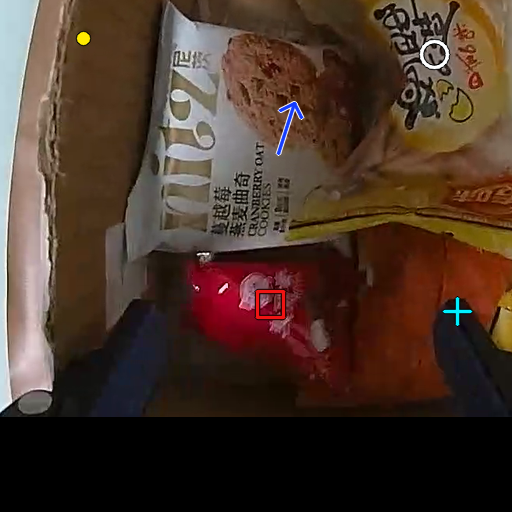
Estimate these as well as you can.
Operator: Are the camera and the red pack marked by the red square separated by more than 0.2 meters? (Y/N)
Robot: N
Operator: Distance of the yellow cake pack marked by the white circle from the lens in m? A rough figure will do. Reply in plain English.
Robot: 0.13 meters or so.
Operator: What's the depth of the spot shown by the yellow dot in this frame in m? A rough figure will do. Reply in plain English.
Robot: 0.10 meters from the camera.
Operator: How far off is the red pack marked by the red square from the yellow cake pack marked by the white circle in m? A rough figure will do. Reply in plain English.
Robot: Just about 0.10 meters.
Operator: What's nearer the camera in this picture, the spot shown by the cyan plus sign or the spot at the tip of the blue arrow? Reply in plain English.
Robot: The spot shown by the cyan plus sign is closer.
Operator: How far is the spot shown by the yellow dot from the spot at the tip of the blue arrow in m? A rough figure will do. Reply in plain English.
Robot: About 0.08 meters.
